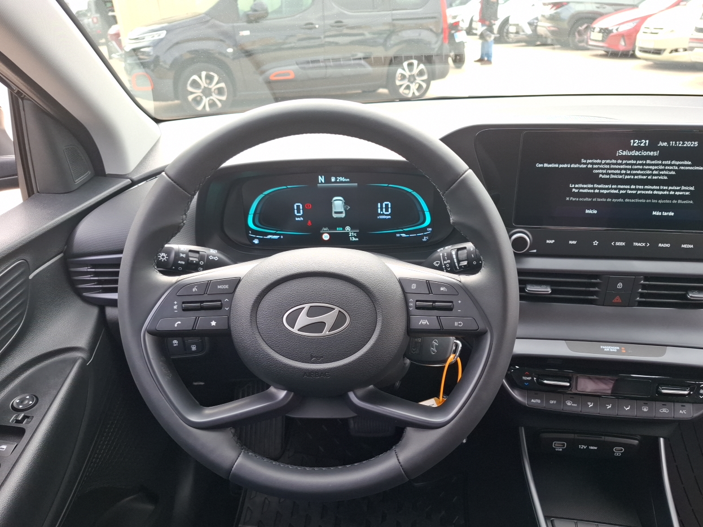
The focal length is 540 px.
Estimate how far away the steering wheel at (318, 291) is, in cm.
52.0
